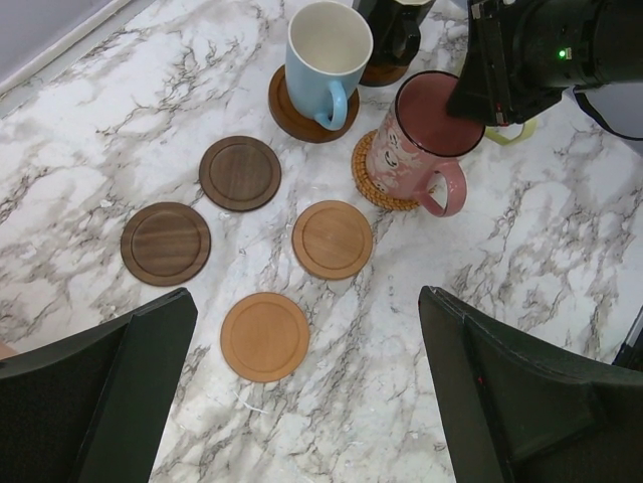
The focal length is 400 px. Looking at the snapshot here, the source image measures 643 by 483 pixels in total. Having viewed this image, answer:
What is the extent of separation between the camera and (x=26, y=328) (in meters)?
0.374

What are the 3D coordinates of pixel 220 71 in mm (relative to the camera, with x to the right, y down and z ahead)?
(-125, -208, 467)

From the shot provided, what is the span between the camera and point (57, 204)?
40.4 cm

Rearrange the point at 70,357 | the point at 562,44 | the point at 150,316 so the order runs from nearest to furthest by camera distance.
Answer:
the point at 70,357
the point at 150,316
the point at 562,44

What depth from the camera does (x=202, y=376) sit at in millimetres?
390

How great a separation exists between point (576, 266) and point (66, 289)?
57.9cm

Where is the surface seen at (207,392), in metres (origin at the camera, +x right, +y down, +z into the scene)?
(-0.117, 0.144, 0.388)

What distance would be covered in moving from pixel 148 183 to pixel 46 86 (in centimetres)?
16.0

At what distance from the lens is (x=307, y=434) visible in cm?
39.4

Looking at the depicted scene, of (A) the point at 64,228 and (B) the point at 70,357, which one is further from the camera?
(A) the point at 64,228

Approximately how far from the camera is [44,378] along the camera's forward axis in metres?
0.070

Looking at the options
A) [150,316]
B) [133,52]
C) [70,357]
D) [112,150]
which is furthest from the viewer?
[133,52]

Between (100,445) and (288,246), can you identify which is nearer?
(100,445)

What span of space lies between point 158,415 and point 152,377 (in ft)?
0.043

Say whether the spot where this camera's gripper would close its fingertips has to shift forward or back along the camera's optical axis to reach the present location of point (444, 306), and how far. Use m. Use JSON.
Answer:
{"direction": "back", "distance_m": 0.028}

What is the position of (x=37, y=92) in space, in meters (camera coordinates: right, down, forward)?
(-0.316, -0.170, 0.428)

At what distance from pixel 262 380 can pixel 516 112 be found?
32.8 cm

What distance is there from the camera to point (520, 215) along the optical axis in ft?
1.608

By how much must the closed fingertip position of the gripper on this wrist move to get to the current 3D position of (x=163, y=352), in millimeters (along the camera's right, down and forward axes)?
(-42, 14, -29)

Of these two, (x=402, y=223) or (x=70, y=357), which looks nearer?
(x=70, y=357)

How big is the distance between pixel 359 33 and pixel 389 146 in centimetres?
11.9

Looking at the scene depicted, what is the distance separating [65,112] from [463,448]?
1.634 feet

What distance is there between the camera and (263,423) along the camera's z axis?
15.36 inches

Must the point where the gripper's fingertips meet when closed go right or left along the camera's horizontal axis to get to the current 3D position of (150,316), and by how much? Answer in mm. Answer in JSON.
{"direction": "left", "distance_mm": 43}

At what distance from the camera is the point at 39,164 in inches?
16.16

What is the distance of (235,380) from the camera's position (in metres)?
0.394

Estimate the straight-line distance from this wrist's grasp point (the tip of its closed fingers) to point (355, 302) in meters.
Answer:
0.289
